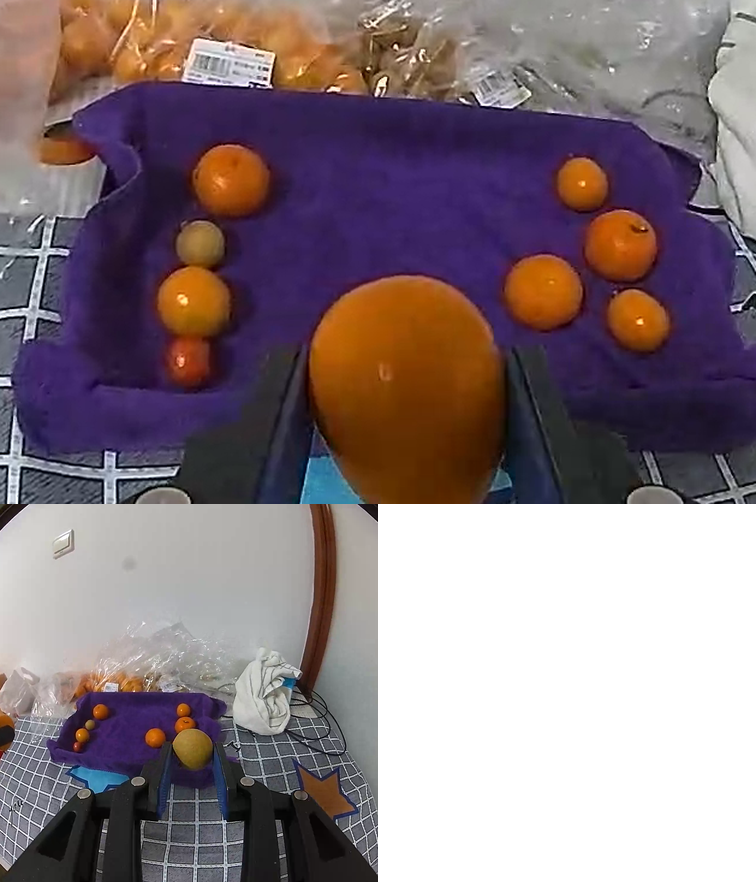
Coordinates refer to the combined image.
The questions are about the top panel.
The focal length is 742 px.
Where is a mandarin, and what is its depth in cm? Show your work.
Location: (232, 178)
Opposite edges: (191, 182), (271, 182)
Size in pixels = 271 - 191 = 80 px
Actual size ≈ 4.3 cm
Distance from the camera = focal length × actual size / size in pixels = 742 × 4.3 / 80 = 39.9 cm
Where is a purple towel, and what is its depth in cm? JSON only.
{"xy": [395, 184], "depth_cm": 44.0}
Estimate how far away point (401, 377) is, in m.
0.10
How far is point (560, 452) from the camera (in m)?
0.09
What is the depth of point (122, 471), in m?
0.28
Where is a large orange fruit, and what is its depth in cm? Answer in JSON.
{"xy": [407, 396], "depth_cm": 10.4}
